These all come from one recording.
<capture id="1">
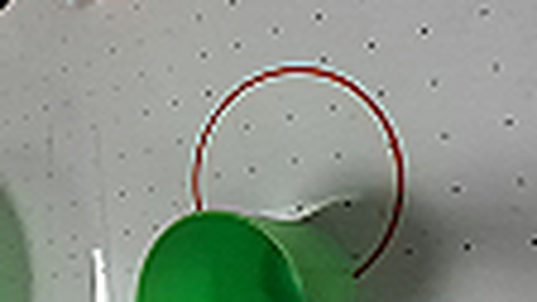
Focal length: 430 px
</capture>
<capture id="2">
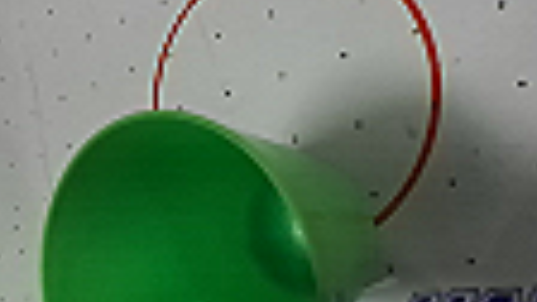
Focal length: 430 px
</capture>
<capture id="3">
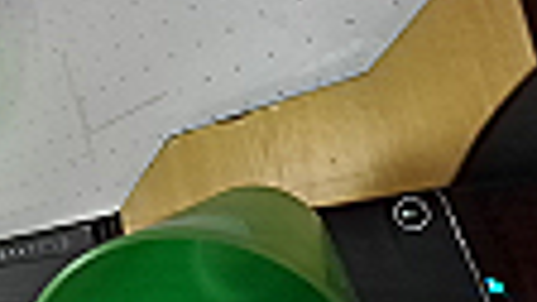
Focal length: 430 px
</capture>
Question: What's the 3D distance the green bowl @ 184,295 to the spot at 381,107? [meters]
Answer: 0.129 meters

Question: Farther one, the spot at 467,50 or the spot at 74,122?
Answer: the spot at 74,122

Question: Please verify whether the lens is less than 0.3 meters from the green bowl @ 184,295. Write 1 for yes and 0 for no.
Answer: 1

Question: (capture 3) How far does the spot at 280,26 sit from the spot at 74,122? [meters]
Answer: 0.214 meters

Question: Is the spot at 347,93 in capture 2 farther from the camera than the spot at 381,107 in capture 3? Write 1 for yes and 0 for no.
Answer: 0

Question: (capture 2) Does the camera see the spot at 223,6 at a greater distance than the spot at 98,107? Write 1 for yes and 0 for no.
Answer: 0

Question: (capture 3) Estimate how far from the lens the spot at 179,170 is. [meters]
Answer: 0.294 meters

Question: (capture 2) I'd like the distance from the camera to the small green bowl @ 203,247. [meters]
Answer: 0.154 meters

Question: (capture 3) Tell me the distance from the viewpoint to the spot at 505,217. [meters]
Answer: 0.874 meters

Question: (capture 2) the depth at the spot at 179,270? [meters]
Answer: 0.146 meters

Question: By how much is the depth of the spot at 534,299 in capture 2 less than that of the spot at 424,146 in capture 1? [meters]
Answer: 0.074 meters

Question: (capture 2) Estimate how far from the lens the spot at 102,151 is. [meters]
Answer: 0.107 meters

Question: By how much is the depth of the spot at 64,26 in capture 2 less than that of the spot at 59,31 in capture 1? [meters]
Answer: 0.112 meters

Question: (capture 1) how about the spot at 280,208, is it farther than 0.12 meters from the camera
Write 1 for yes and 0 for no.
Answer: 1

